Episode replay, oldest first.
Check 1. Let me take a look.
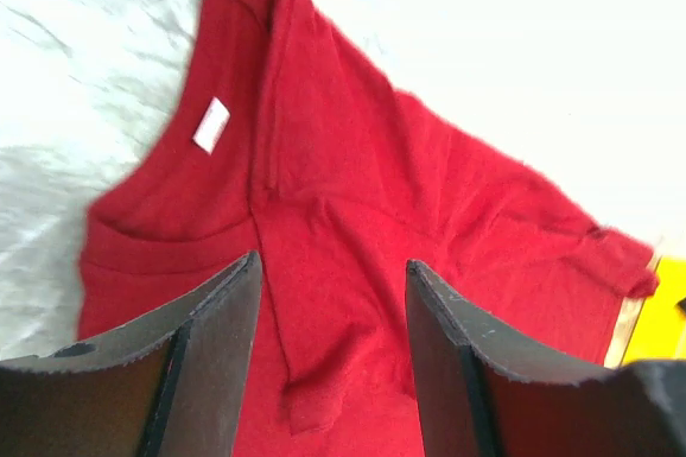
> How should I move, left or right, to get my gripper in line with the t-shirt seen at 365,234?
For alignment with the t-shirt seen at 365,234, the direction of travel is right.
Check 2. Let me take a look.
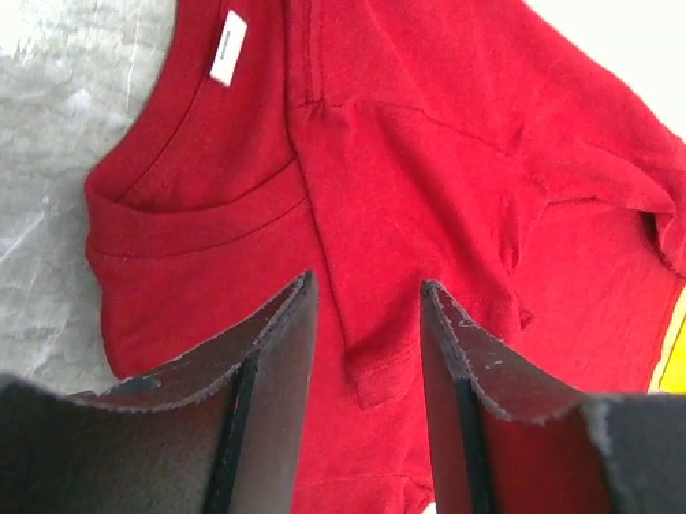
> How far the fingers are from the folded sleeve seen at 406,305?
From the fingertips, the distance to the folded sleeve seen at 406,305 comes to 18.3cm.
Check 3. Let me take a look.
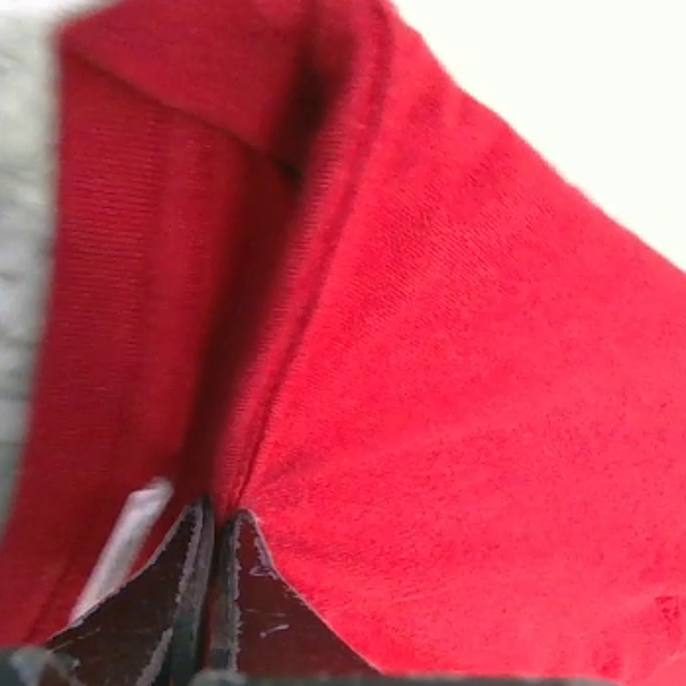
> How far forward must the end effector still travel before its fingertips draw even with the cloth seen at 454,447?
In the gripper's forward direction, the gap from the tips to the cloth seen at 454,447 measures 3.5cm.
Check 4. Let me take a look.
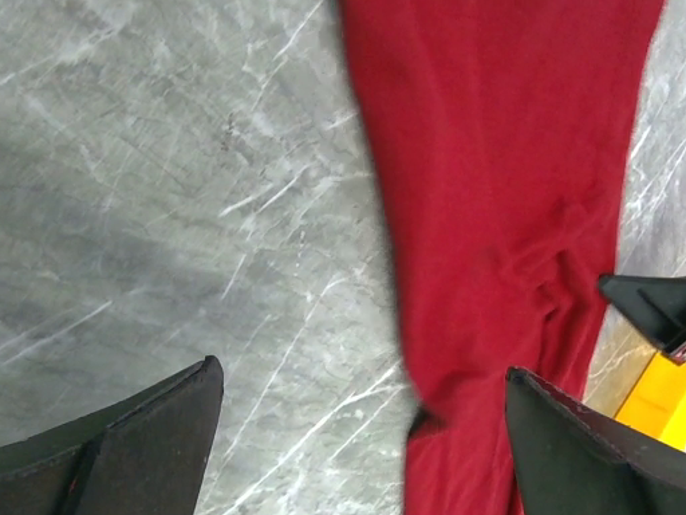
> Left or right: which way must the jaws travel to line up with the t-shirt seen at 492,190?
Relative to the gripper, the t-shirt seen at 492,190 is on the right.
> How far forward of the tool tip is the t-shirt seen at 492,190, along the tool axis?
Along the gripper's pointing direction, the t-shirt seen at 492,190 lies ahead of the fingertips by 16.1cm.
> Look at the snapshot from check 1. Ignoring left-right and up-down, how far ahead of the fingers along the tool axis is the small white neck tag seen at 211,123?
The axial distance from the jaws to the small white neck tag seen at 211,123 is 12.4cm.
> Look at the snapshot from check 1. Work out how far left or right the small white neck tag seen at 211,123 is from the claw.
I need to move sideways to line up with the small white neck tag seen at 211,123, and the move is 7.4cm left.
